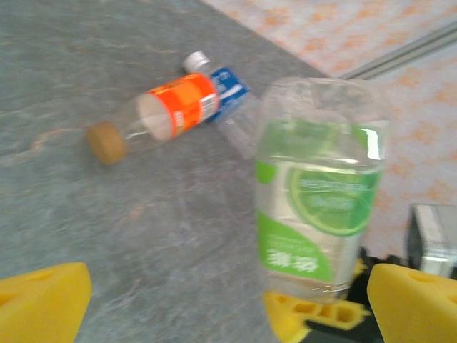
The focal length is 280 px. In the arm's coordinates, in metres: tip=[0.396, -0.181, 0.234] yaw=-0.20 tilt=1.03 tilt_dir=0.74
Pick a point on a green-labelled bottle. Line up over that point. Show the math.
Green-labelled bottle: pixel (320, 208)
Spot straight below the gripper: (56, 269)
Error right in the image ≈ 0.048 m
Error up in the image ≈ 0.028 m
Image right, in the arm's axes = (cos(yaw), sin(yaw)) = (cos(-0.20), sin(-0.20)) = (0.980, -0.199)
Image up, in the arm's axes = (-sin(yaw), cos(yaw)) = (0.199, 0.980)
Move = error right · image right + error up · image up = 0.048 · (0.980, -0.199) + 0.028 · (0.199, 0.980) = (0.053, 0.018) m
New position = tip + move = (0.396, -0.181) + (0.053, 0.018) = (0.449, -0.163) m
Length of the move = √(0.053² + 0.018²) = 0.056 m
Already lined up (within 0.02 m)? 0.056 ≥ 0.02, so no
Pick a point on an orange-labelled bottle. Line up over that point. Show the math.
Orange-labelled bottle: pixel (172, 110)
Spot straight below the gripper: (56, 269)
Error right in the image ≈ 0.069 m
Error up in the image ≈ 0.159 m
Image right, in the arm's axes = (cos(yaw), sin(yaw)) = (cos(-0.20), sin(-0.20)) = (0.980, -0.199)
Image up, in the arm's axes = (-sin(yaw), cos(yaw)) = (0.199, 0.980)
Move = error right · image right + error up · image up = 0.069 · (0.980, -0.199) + 0.159 · (0.199, 0.980) = (0.099, 0.142) m
New position = tip + move = (0.396, -0.181) + (0.099, 0.142) = (0.495, -0.039) m
Length of the move = √(0.099² + 0.142²) = 0.173 m
Already lined up (within 0.02 m)? 0.173 ≥ 0.02, so no
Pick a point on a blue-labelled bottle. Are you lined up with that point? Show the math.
Blue-labelled bottle: pixel (227, 86)
Spot straight below the gripper: (56, 269)
Error right in the image ≈ 0.145 m
Error up in the image ≈ 0.223 m
Image right, in the arm's axes = (cos(yaw), sin(yaw)) = (cos(-0.20), sin(-0.20)) = (0.980, -0.199)
Image up, in the arm's axes = (-sin(yaw), cos(yaw)) = (0.199, 0.980)
Move = error right · image right + error up · image up = 0.145 · (0.980, -0.199) + 0.223 · (0.199, 0.980) = (0.186, 0.190) m
New position = tip + move = (0.396, -0.181) + (0.186, 0.190) = (0.582, 0.009) m
Length of the move = √(0.186² + 0.190²) = 0.266 m
Lined up (within 0.02 m)? 0.266 ≥ 0.02, so no
